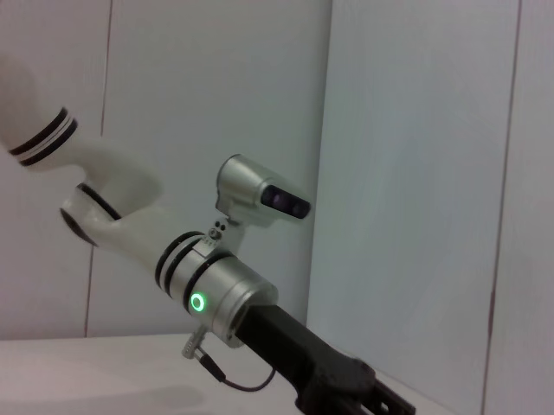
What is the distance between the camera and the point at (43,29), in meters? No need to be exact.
Depth: 0.71 m.
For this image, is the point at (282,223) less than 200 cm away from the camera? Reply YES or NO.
YES
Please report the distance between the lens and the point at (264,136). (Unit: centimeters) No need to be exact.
Approximately 88 cm.
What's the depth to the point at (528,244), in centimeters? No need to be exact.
Depth: 56 cm.
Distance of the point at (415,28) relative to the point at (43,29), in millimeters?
Looks like 506 mm.
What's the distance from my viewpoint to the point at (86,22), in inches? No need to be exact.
29 in, roughly.
